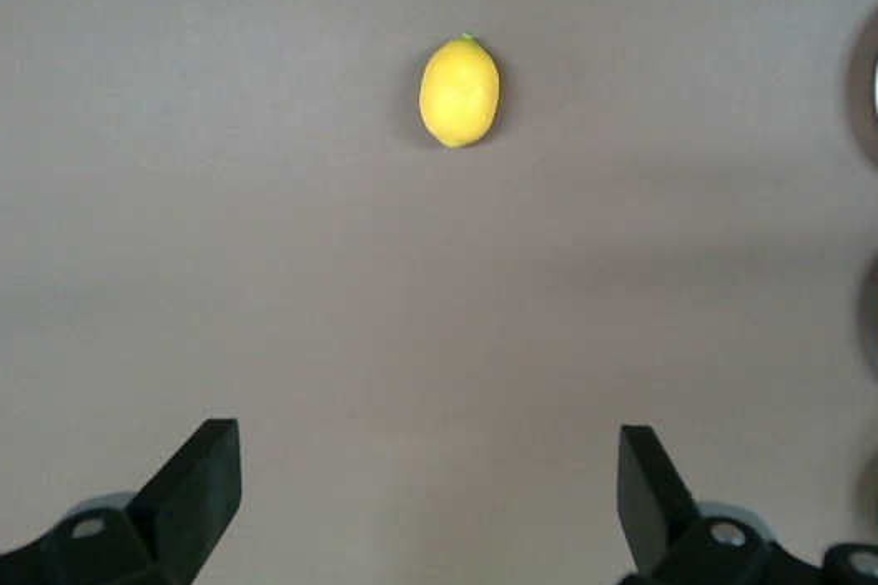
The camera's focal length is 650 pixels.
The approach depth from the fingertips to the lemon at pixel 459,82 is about 0.370 meters.
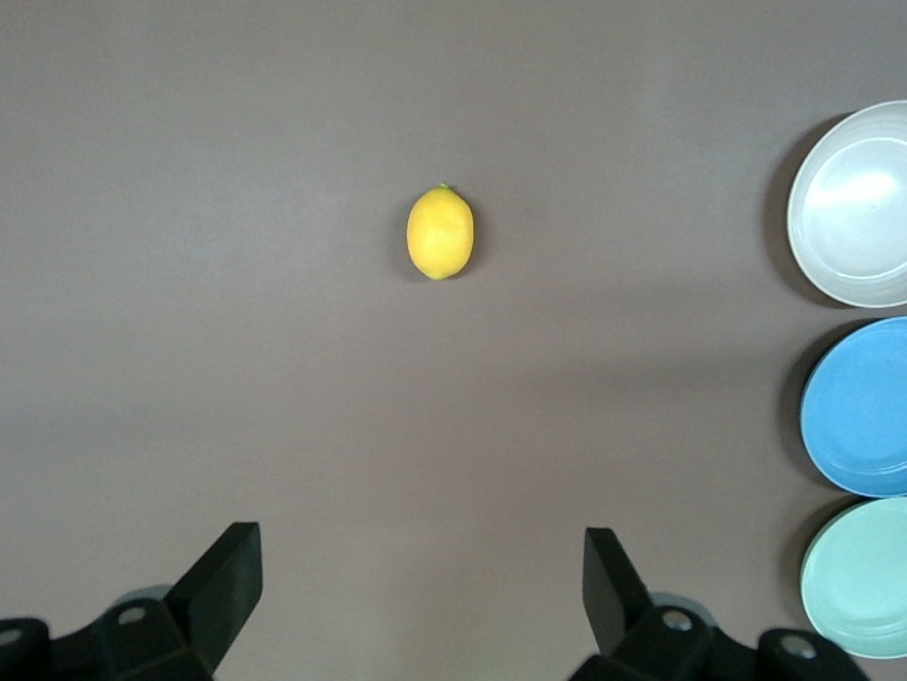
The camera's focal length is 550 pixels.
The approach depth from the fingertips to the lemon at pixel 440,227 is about 0.372 meters.
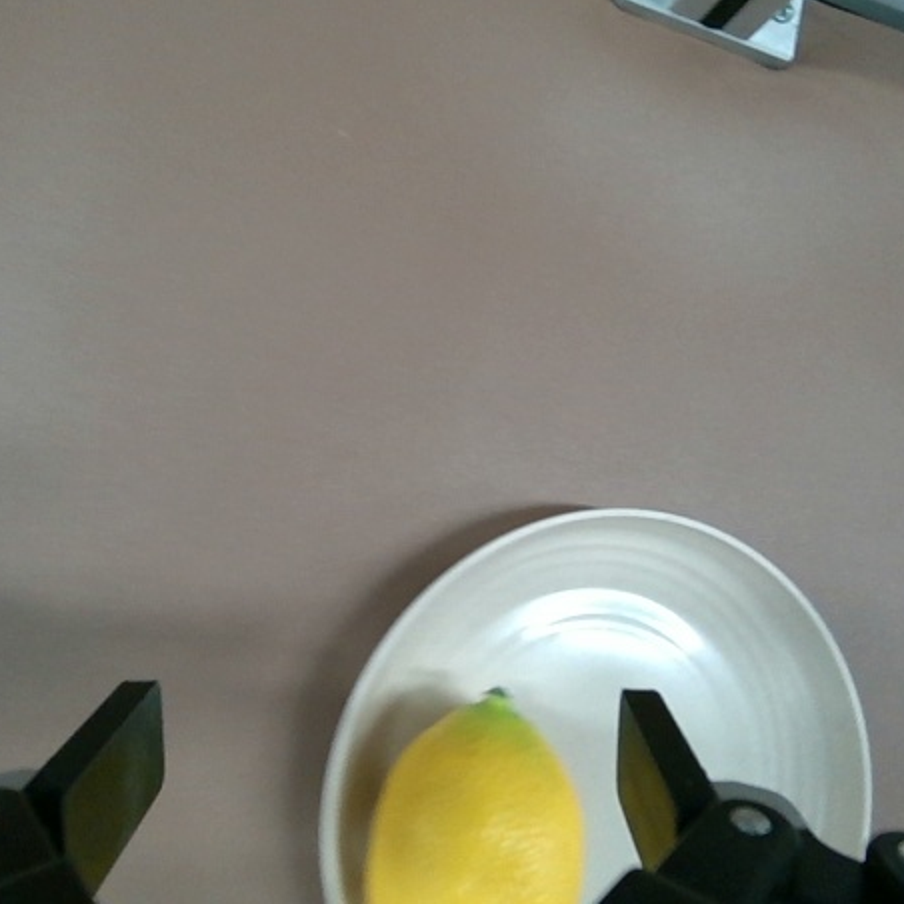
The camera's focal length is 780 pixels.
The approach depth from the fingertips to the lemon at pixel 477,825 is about 0.051 meters.
